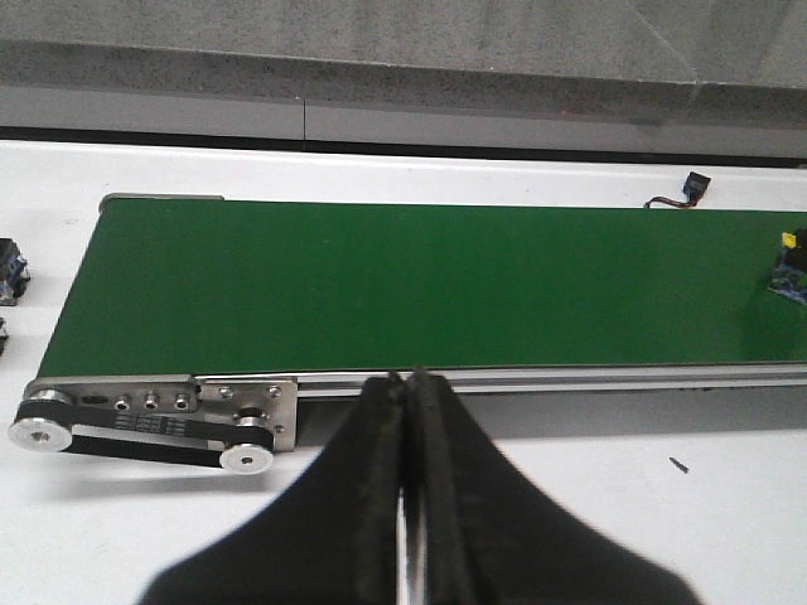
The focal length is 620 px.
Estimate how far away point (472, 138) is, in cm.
62.8
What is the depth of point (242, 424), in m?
0.331
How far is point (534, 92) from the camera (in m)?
0.581
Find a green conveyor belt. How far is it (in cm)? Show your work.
Pixel: (192, 286)
Endpoints: (72, 288), (767, 274)
Size in the image = sqrt((767 - 72)^2 + (288 - 274)^2) = 695 px
Actual size ≈ 44.6 cm
Depth = focal length * actual size / size in the image = 620 * 44.6 / 695 = 39.8 cm
